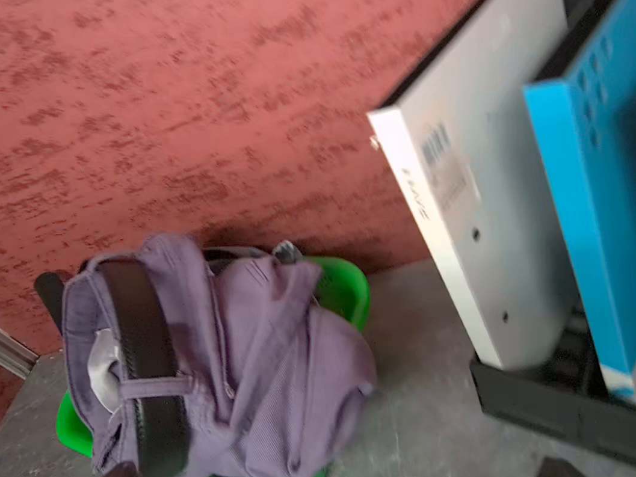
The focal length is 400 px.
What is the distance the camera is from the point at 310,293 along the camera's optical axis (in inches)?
14.27

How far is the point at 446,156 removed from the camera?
0.254 metres

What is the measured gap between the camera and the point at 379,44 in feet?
1.326

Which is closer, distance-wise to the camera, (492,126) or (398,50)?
(492,126)

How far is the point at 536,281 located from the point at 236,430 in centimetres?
27.8

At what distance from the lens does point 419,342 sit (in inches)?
19.11

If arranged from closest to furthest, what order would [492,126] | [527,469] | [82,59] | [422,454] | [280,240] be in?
[492,126], [527,469], [422,454], [82,59], [280,240]

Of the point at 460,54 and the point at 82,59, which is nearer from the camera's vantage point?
the point at 460,54

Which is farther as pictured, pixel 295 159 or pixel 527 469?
pixel 295 159

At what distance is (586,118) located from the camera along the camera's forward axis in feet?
0.645

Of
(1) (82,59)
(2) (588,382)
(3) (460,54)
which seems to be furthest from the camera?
(1) (82,59)

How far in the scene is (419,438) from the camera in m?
0.406

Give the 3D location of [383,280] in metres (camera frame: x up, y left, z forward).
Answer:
(-0.057, -0.097, 0.584)

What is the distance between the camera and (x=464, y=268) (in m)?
0.281

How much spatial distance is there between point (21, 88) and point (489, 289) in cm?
50.7

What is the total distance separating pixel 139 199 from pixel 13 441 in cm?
47.3

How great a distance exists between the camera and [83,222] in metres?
0.575

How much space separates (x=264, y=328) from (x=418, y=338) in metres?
0.234

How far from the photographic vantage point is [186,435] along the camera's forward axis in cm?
31.8

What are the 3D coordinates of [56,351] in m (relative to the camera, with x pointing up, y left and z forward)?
(-0.204, 0.499, 0.792)

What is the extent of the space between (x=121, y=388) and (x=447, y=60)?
0.308m

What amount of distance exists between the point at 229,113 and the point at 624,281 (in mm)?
392

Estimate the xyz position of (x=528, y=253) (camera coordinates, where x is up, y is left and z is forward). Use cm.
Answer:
(-1.2, -17.8, 33.2)
